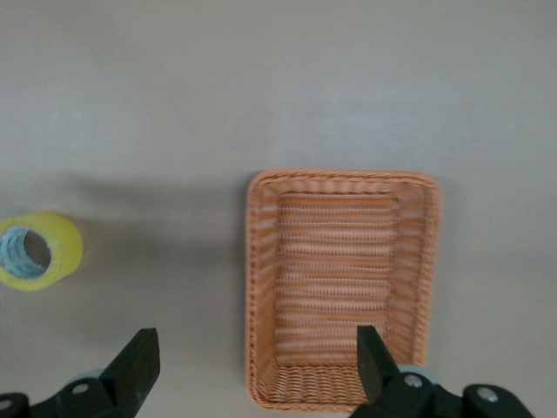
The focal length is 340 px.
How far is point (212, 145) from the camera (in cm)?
47.0
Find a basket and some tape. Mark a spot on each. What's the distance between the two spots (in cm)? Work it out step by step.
Basket: pixel (261, 279), depth ≈ 46.2 cm
Tape: pixel (63, 244), depth ≈ 46.8 cm
Offset in the image plane ≈ 28.1 cm
Depth offset = 46.8 - 46.2 = 0.6 cm
Straight-line distance = sqrt(offset in the image plane^2 + depth offset^2) = sqrt(28.1^2 + 0.6^2) = 28.1 cm
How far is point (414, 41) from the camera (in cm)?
44.3
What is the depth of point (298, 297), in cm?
50.0
